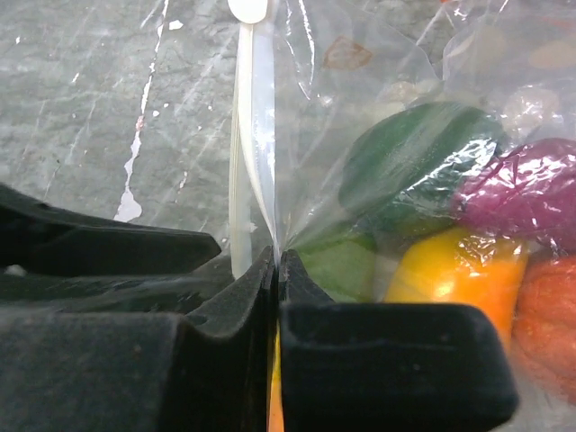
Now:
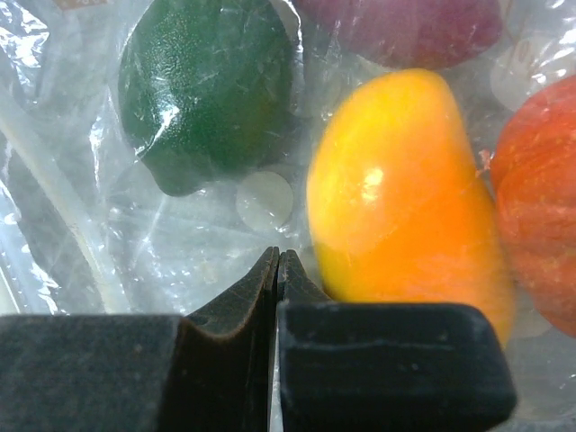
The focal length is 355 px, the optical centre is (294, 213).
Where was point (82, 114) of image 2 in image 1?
[227, 131]
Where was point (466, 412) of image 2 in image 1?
on the gripper
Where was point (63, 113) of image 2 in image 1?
[206, 126]
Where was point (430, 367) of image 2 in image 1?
on the gripper
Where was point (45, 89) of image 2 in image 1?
[188, 98]
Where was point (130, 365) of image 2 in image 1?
on the gripper
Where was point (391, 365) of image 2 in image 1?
on the gripper
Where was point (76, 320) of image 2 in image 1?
on the gripper
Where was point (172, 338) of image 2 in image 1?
on the gripper
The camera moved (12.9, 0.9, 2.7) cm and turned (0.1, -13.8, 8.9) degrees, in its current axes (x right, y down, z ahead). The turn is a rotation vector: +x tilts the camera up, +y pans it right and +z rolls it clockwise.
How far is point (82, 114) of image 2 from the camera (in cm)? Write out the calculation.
Match in image 1: (227, 131)
Lens distortion: small
Without the rotation = (227, 131) rotated by (-0.1, 13.8, -8.9) degrees = (301, 138)
Parallax in x = 301 - 82 = 219 px
Pixels from centre = 301 - 294 = 7 px
Depth = (focal length * move right - pixels from centre * move ahead) / parallax = (355 * 12.9 - 7 * 2.7) / 219 = (4579.5 - 18.9) / 219 = 4560.6 / 219 = 20.8 cm
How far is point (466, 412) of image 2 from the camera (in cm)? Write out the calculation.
Match in image 1: it moves with the camera, so can't triangulate
Estimated depth ~ 2.9 cm
